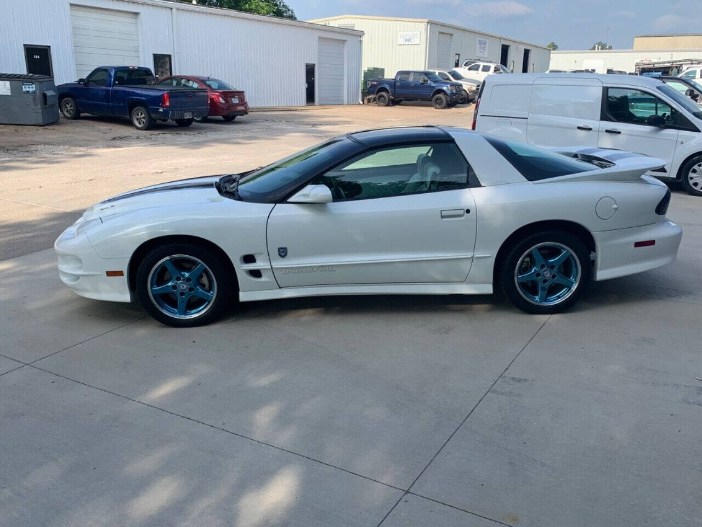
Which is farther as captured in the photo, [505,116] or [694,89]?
[694,89]

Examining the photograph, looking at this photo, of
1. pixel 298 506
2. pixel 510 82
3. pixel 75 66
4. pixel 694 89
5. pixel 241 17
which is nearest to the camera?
pixel 298 506

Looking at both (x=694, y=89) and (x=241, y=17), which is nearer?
(x=694, y=89)

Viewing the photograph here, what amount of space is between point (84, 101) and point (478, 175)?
1824cm

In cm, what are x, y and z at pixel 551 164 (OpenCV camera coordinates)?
(159, -78, 525)

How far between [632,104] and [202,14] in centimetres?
2059

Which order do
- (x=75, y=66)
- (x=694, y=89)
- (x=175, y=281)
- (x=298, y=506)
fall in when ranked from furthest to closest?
1. (x=75, y=66)
2. (x=694, y=89)
3. (x=175, y=281)
4. (x=298, y=506)

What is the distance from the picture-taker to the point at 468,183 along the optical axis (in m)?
4.97

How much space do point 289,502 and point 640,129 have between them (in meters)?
8.96

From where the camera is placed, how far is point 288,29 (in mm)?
30734

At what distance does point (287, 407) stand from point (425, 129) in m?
2.68

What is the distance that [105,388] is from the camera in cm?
400

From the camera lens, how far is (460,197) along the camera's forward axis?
4891 millimetres

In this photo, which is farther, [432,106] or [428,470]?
[432,106]

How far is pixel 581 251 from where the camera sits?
16.3 ft

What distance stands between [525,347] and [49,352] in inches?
128

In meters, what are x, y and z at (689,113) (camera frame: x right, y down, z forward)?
(5.01, -2.22, 9.83)

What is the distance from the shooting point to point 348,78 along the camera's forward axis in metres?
35.6

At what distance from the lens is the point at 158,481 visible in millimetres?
3098

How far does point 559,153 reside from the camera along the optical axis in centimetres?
572

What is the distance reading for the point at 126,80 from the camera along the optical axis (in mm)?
19797

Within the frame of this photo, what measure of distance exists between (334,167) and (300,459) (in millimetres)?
2378

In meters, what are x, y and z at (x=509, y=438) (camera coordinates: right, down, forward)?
(0.82, 0.91, 3.45)
